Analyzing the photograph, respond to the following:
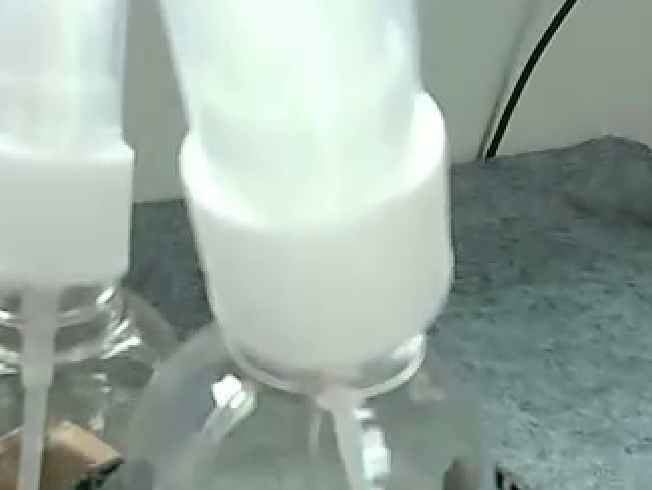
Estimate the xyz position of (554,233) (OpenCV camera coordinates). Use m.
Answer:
(0.090, -0.004, 0.364)

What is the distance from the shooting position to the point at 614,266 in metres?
0.35

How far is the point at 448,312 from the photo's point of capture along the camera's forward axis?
1.017 ft

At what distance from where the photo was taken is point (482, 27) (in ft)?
1.27

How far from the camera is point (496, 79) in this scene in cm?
40.5

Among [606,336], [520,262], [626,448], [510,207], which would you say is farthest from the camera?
[510,207]

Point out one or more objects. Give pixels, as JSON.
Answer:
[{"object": "clear round bottle", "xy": [299, 484]}]

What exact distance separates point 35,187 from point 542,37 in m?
0.34

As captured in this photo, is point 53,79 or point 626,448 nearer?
point 53,79

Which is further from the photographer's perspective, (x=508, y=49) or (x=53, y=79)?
(x=508, y=49)

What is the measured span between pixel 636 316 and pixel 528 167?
11.5 centimetres

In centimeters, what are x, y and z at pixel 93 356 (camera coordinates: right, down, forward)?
(-3.1, 1.5, 11.8)

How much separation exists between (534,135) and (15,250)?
35.6cm

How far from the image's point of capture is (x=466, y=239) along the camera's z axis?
1.165 ft

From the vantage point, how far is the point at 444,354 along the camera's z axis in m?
0.29

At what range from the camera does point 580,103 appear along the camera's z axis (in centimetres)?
43.3

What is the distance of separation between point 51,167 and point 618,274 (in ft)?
0.91

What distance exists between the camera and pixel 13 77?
101 mm
